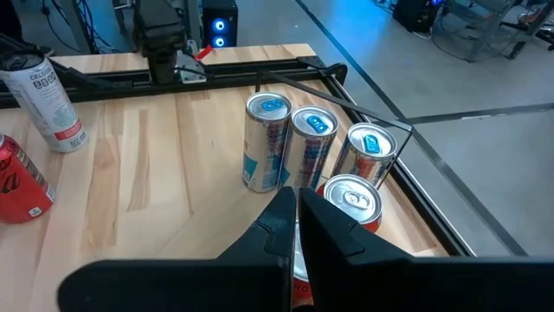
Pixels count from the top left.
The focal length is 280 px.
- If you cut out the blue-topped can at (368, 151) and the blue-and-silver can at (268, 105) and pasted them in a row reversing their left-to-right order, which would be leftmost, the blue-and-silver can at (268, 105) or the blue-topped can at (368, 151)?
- The blue-topped can
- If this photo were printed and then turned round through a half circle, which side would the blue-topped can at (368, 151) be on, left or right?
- Left
